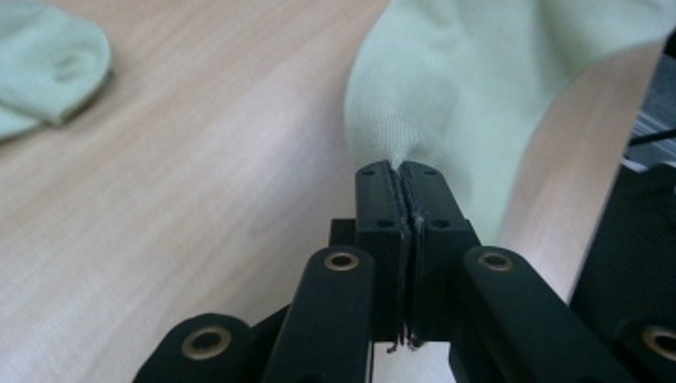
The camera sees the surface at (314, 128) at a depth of 0.21 metres.
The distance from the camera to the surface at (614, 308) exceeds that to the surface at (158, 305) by 0.05 metres.
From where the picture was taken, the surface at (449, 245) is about 0.07 metres away.
